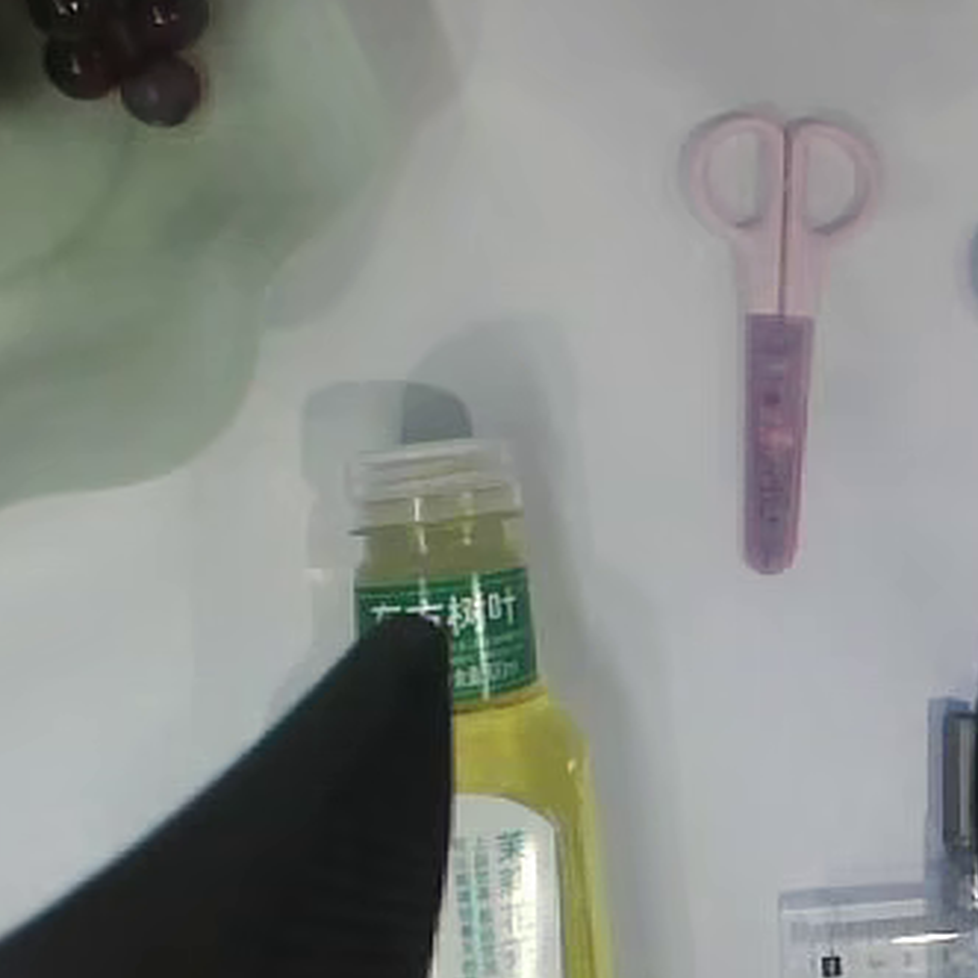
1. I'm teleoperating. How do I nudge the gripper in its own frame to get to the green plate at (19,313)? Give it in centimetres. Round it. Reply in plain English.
You'd move 17 cm left, 5 cm down and 24 cm forward.
